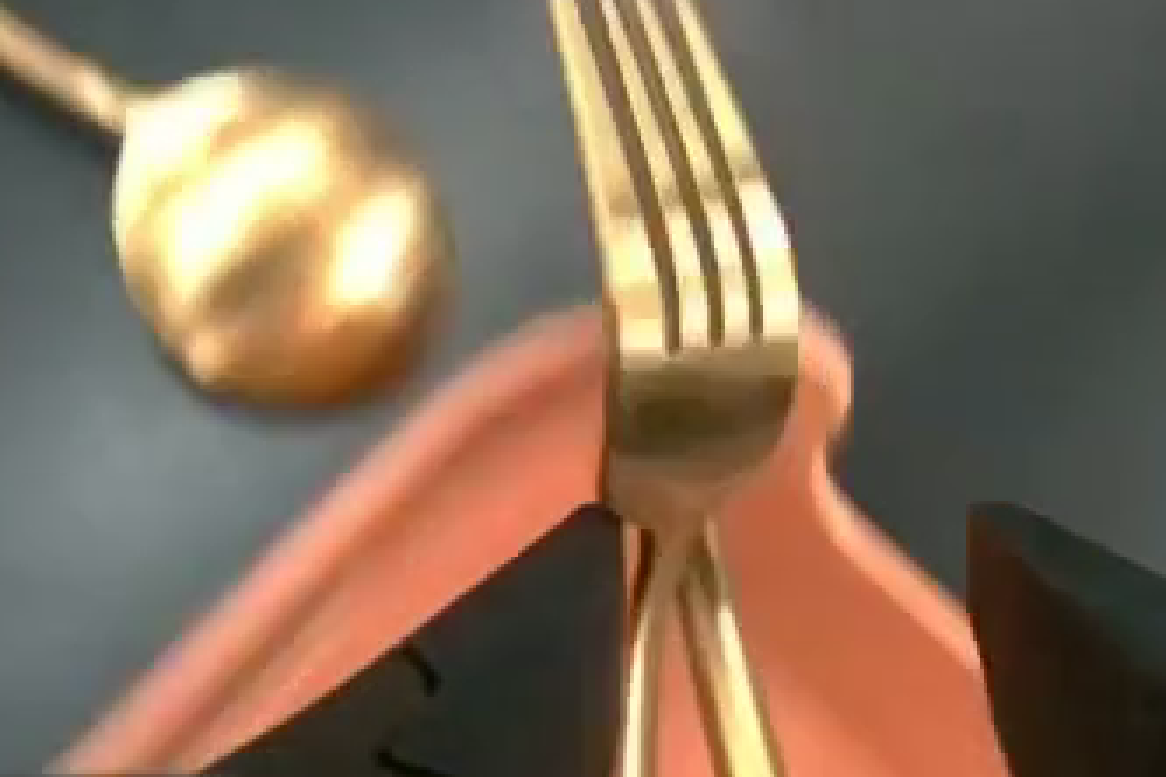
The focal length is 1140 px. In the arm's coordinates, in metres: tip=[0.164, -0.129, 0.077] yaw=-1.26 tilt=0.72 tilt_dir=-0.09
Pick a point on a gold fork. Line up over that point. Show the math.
Gold fork: at (684, 274)
Where the gripper would land: (595, 621)
Gap right in the picture ≈ -0.017 m, after correcting for the viewing angle (in raw pixels, the point is right of the landing spot)
Gap up in the picture ≈ 0.021 m
Picture right, in the arm's axes = (cos(yaw), sin(yaw)) = (cos(-1.26), sin(-1.26)) = (0.306, -0.952)
Picture up, in the arm's axes = (-sin(yaw), cos(yaw)) = (0.952, 0.306)
Move = gap right × picture right + gap up × picture up = -0.017 × (0.306, -0.952) + 0.021 × (0.952, 0.306) = (0.015, 0.023) m
Goal = tip + move = (0.164, -0.129) + (0.015, 0.023) = (0.179, -0.106) m
Length of the move = √(0.015² + 0.023²) = 0.027 m
Lined up before the move (within 0.02 m)? 0.027 ≥ 0.02, so no
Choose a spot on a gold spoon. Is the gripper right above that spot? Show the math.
Gold spoon: at (267, 243)
Where the gripper would land: (595, 621)
Gap right in the picture ≈ -0.056 m
Gap up in the picture ≈ 0.055 m
Picture right, in the arm's axes = (cos(yaw), sin(yaw)) = (cos(-1.26), sin(-1.26)) = (0.306, -0.952)
Picture up, in the arm's axes = (-sin(yaw), cos(yaw)) = (0.952, 0.306)
Move = gap right × picture right + gap up × picture up = -0.056 × (0.306, -0.952) + 0.055 × (0.952, 0.306) = (0.035, 0.070) m
Goal = tip + move = (0.164, -0.129) + (0.035, 0.070) = (0.199, -0.059) m
Length of the move = √(0.035² + 0.070²) = 0.078 m
Lined up (within 0.02 m)? 0.078 ≥ 0.02, so no
